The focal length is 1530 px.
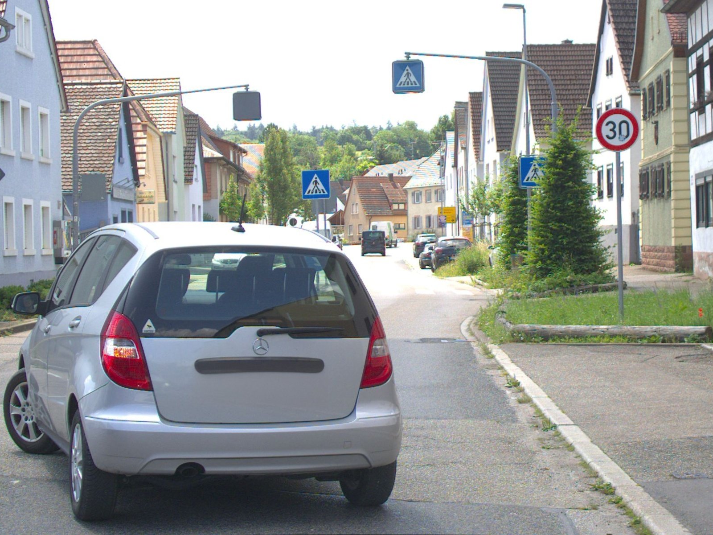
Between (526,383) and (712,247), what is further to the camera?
(712,247)

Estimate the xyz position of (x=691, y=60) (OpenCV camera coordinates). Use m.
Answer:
(9.53, -5.83, 43.41)

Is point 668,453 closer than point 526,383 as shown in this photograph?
Yes

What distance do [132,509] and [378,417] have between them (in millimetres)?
1406

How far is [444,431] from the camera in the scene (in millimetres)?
12072

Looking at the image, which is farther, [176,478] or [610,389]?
[610,389]

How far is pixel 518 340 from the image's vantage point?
20936 mm

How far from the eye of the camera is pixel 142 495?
26.2 ft

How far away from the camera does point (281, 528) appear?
7.93 metres

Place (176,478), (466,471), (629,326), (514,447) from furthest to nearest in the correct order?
1. (629,326)
2. (514,447)
3. (466,471)
4. (176,478)

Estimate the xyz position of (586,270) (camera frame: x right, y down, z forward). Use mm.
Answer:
(5324, 76, 35341)

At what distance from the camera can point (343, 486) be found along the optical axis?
27.5 ft

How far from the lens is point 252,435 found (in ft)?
25.4

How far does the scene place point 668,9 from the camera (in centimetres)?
4757

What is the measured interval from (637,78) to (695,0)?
57.2ft

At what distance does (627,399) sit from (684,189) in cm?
3104

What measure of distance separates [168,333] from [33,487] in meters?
2.11

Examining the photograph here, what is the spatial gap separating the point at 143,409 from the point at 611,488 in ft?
10.4

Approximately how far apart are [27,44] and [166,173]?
25114 millimetres

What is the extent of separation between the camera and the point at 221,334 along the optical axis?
771 cm

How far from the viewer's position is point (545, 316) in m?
23.4

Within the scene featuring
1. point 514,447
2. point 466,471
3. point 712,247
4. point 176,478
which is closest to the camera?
point 176,478

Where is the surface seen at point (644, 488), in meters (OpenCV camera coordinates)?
(1.73, 1.32, 9.18)
